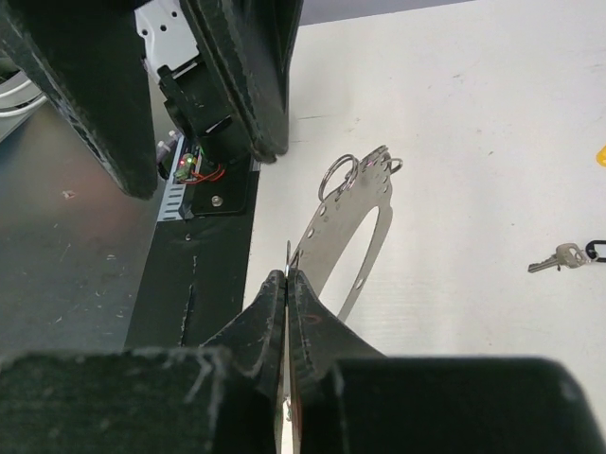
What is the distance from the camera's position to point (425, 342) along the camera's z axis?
0.376 m

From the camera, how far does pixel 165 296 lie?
44.8 centimetres

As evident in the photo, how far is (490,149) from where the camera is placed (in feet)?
1.546

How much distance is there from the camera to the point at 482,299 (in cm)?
38.7

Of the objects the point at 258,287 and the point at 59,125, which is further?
the point at 59,125

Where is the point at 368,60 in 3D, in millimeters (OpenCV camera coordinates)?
(94, -239, 587)

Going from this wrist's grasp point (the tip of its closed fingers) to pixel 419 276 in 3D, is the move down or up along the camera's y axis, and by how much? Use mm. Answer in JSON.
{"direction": "down", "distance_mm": 30}

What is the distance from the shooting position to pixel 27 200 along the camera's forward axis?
0.568m

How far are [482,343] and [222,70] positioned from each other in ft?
1.144

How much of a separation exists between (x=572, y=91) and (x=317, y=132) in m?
0.307

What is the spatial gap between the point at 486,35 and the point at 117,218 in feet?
1.824

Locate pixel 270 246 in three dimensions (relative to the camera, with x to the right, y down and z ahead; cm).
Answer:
(-3.7, 2.2, 45.7)

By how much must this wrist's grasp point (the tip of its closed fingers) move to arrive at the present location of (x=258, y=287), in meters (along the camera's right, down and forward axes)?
(-0.043, 0.045, 0.285)

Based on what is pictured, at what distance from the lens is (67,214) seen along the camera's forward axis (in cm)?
54.0

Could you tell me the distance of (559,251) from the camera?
39.8cm

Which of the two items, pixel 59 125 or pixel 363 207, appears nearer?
pixel 363 207

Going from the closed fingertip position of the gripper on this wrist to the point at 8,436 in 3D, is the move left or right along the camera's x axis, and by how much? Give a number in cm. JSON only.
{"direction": "left", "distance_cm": 1.6}

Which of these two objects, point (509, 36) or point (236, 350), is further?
point (509, 36)

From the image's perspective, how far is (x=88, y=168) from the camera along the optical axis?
1.893 feet

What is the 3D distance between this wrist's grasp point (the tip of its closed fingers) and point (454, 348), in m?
0.277

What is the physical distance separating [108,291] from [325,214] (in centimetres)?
37.9

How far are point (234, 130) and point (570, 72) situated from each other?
419mm

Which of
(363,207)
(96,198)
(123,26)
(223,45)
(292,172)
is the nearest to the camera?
(223,45)

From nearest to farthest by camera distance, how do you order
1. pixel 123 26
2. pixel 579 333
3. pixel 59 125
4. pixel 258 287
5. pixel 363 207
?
pixel 123 26 < pixel 363 207 < pixel 579 333 < pixel 258 287 < pixel 59 125

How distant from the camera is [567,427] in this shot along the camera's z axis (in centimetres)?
3.0

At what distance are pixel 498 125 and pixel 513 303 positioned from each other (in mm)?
221

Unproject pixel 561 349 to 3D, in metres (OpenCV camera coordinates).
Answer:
(0.222, 0.105, 0.354)
